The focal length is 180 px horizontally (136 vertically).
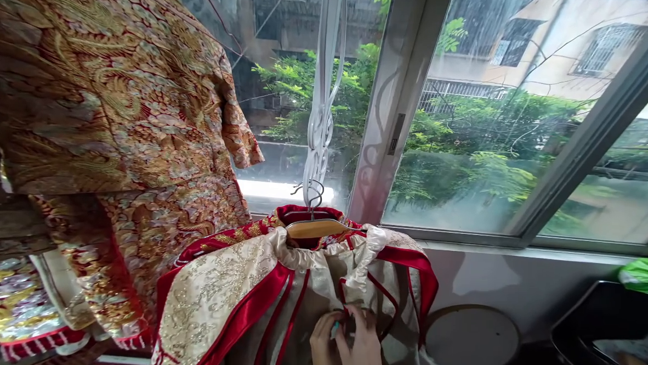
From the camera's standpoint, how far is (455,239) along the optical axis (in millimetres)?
769

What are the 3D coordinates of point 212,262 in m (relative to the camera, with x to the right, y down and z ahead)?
(-0.178, 0.170, 0.298)

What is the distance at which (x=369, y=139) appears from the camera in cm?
62.9

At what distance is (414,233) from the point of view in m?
0.82

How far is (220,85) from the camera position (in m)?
0.48

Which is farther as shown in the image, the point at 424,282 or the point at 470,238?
the point at 470,238

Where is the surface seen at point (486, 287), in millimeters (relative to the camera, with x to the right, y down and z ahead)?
(900, 778, 878)

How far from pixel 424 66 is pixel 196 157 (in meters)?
0.72

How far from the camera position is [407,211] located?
2.497 ft

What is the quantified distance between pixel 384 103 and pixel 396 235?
54.3 centimetres

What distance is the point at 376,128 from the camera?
60.9 cm

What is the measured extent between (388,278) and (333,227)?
0.17 metres

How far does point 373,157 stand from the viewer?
2.146 ft

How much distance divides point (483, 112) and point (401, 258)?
291.4cm

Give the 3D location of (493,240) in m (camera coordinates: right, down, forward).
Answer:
(0.839, 0.383, 0.787)

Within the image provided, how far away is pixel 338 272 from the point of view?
379 millimetres

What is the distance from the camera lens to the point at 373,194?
2.352 ft

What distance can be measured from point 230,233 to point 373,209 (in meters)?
0.56

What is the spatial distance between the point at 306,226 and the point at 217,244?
170 mm
